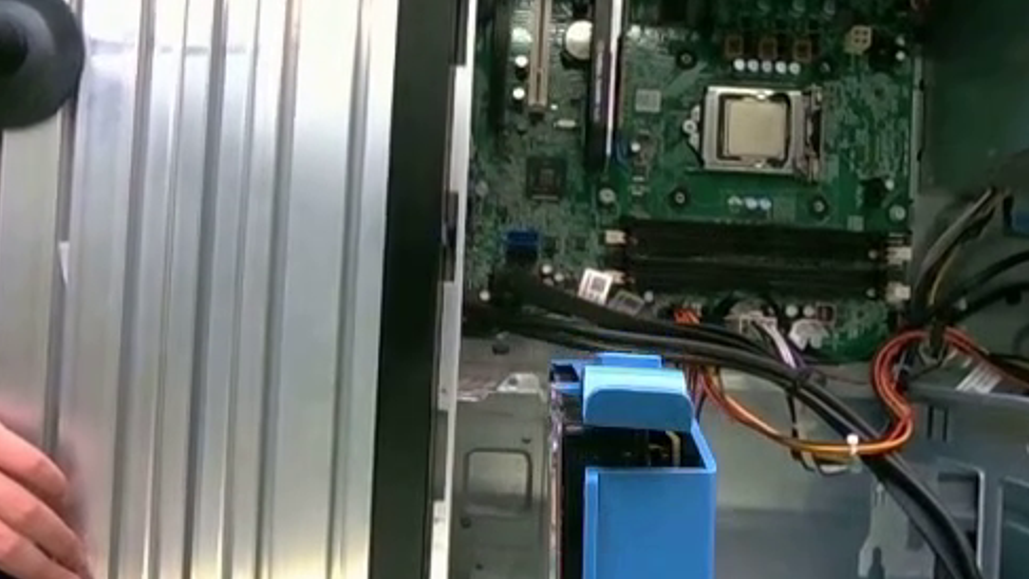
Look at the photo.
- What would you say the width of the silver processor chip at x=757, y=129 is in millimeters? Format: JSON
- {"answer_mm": 62}
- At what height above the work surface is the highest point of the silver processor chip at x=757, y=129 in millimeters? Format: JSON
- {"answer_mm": 19}
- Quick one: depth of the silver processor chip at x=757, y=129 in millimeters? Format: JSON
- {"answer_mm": 441}
